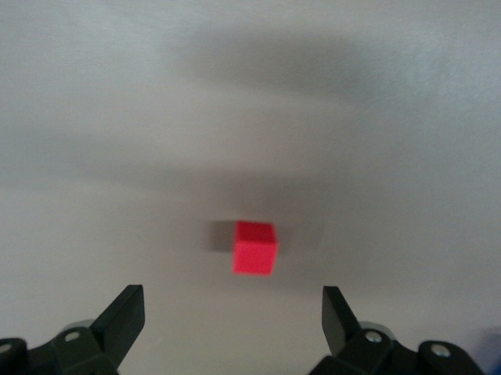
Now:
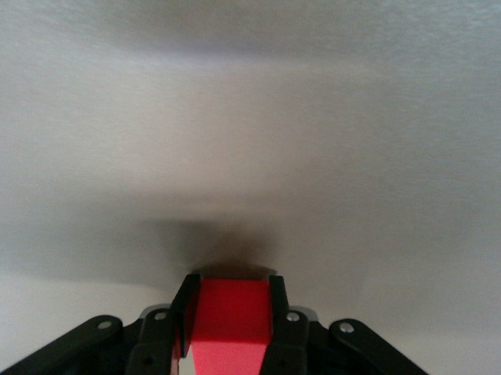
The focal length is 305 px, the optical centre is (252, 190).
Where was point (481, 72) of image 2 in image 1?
[394, 124]
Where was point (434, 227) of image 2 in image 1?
[379, 196]
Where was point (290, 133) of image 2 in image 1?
[316, 143]
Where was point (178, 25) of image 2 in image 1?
[279, 95]
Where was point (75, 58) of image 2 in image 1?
[234, 103]
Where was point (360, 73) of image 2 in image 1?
[347, 120]
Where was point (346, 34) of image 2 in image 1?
[342, 105]
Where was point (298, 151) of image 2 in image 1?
[319, 151]
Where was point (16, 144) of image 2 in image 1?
[193, 136]
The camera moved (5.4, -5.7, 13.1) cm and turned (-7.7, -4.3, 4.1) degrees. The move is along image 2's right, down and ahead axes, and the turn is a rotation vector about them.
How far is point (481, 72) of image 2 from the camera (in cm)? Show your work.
In image 1: (394, 124)
Lens distortion: small
Corrected for the turn = (394, 124) rotated by (7.7, 4.3, -4.1) degrees = (423, 64)
Shift in x = 423 - 481 = -58 px
Pixels from centre = 423 - 252 = 171 px
Depth = (focal length * move right - pixels from centre * move ahead) / shift = (305 * 5.4 - 171 * 13.1) / (-58) = (1647 - 2240.1) / (-58) = -593.1 / (-58) = 10.2 cm
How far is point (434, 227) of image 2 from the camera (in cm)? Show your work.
In image 1: (379, 196)
Lens distortion: small
Corrected for the turn = (379, 196) rotated by (7.7, 4.3, -4.1) degrees = (407, 144)
Shift in y = 144 - 227 = -83 px
Pixels from centre = 144 - 190 = -46 px
Depth = (focal length * move down - pixels from centre * move ahead) / shift = (305 * (-5.7) - (-46) * 13.1) / (-83) = (-1738.5 - (-602.6)) / (-83) = -1135.9 / (-83) = 13.7 cm
